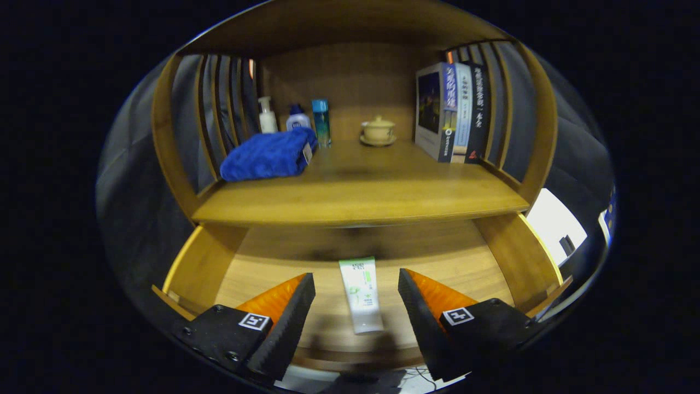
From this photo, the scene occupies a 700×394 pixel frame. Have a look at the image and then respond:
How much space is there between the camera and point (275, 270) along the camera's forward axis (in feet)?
0.898

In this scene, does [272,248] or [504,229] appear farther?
[272,248]

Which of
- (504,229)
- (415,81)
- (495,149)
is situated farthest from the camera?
(415,81)

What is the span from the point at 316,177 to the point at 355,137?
27.1cm

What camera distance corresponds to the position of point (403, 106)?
42.5 centimetres

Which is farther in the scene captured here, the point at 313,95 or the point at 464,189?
the point at 313,95

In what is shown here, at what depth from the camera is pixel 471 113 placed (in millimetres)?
253

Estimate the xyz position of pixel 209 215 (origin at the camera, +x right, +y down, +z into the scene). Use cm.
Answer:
(-22.7, 2.1, 21.4)

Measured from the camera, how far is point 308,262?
290mm

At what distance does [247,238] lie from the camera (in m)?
0.339

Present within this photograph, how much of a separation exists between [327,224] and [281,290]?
10.6 cm

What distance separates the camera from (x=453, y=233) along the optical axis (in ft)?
1.061

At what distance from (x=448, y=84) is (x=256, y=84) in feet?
1.610

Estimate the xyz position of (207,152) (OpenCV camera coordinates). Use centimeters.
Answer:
(-27.8, -11.3, 23.9)

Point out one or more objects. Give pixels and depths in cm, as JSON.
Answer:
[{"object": "white-and-green tube", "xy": [361, 295], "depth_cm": 22.4}, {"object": "saucer", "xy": [378, 143], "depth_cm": 40.8}, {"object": "white pump bottle", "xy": [267, 115], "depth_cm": 38.8}, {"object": "teal bottle", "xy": [321, 121], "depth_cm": 40.6}, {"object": "desk", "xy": [361, 200], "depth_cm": 22.8}, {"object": "squat blue-capped bottle", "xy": [298, 117], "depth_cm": 39.5}]

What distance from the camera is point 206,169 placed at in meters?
0.255

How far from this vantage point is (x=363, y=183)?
0.266m

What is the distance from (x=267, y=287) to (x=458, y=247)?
354 mm
